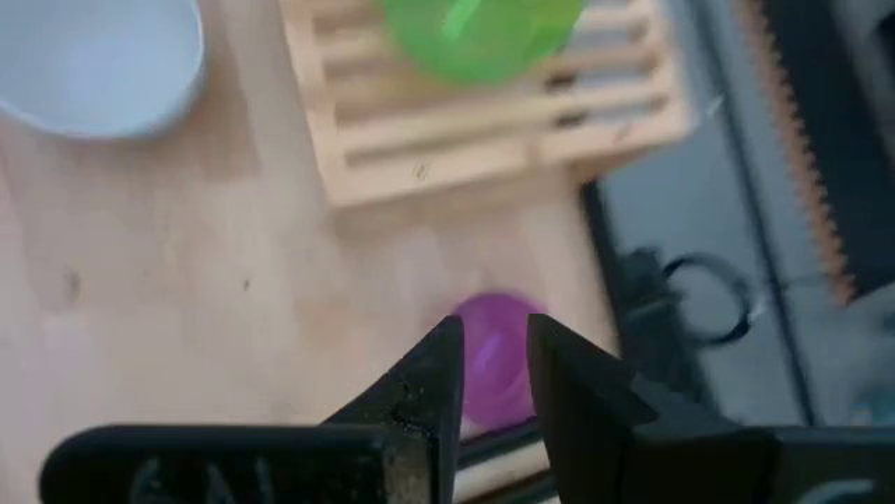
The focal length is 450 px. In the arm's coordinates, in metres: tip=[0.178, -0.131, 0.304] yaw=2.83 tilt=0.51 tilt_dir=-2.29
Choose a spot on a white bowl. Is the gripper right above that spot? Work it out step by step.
White bowl: at (101, 56)
Where the gripper would land: (386, 309)
Gap right in the picture ≈ -0.234 m
Gap up in the picture ≈ 0.200 m
Picture right, in the arm's axes = (cos(yaw), sin(yaw)) = (cos(2.83), sin(2.83)) = (-0.952, 0.307)
Picture up, in the arm's axes = (-sin(yaw), cos(yaw)) = (-0.307, -0.952)
Move = gap right · picture right + gap up · picture up = -0.234 · (-0.952, 0.307) + 0.200 · (-0.307, -0.952) = (0.161, -0.262) m
New position = tip + move = (0.178, -0.131) + (0.161, -0.262) = (0.339, -0.393) m
Length of the move = √(0.161² + (-0.262)²) = 0.308 m
Lined up (within 0.02 m)? 0.308 ≥ 0.02, so no
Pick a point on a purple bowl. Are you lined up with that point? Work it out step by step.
Purple bowl: at (492, 312)
Where the gripper would land: (386, 309)
Gap right in the picture ≈ 0.101 m
Gap up in the picture ≈ -0.003 m
Picture right, in the arm's axes = (cos(yaw), sin(yaw)) = (cos(2.83), sin(2.83)) = (-0.952, 0.307)
Picture up, in the arm's axes = (-sin(yaw), cos(yaw)) = (-0.307, -0.952)
Move = gap right · picture right + gap up · picture up = 0.101 · (-0.952, 0.307) + (-0.003) · (-0.307, -0.952) = (-0.095, 0.034) m
New position = tip + move = (0.178, -0.131) + (-0.095, 0.034) = (0.083, -0.097) m
Length of the move = √((-0.095)² + 0.034²) = 0.101 m
Lined up (within 0.02 m)? 0.101 ≥ 0.02, so no
